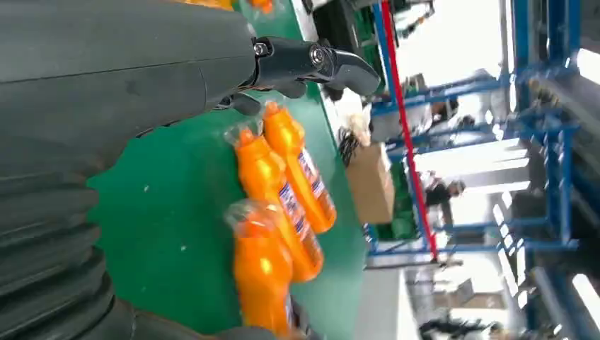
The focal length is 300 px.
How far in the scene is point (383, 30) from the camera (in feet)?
7.804

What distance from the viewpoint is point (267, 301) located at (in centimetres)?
38.7

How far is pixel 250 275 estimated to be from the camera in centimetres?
38.3

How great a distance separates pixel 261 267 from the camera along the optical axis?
382mm
